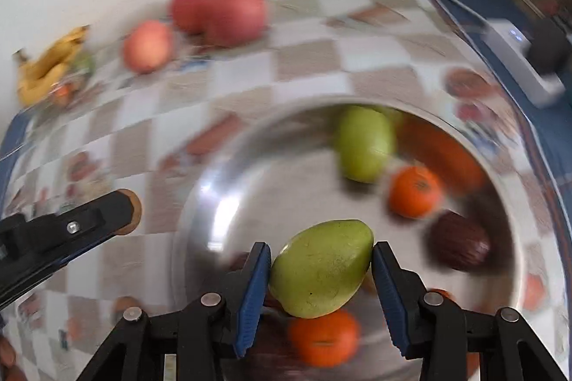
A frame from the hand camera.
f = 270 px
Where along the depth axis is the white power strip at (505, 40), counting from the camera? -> Somewhere near 22.2 centimetres.
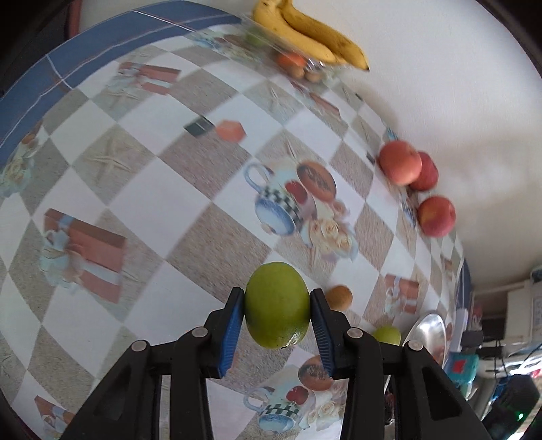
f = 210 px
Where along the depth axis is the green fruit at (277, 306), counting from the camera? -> Somewhere near 9.8 centimetres.
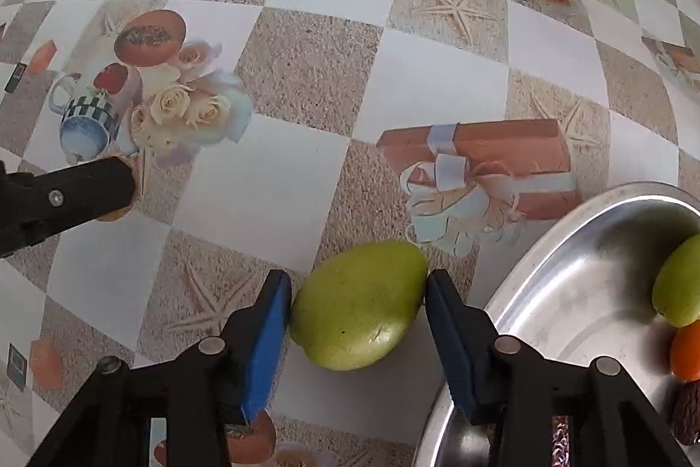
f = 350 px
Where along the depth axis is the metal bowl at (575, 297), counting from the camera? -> Somewhere near 13.6 centimetres.
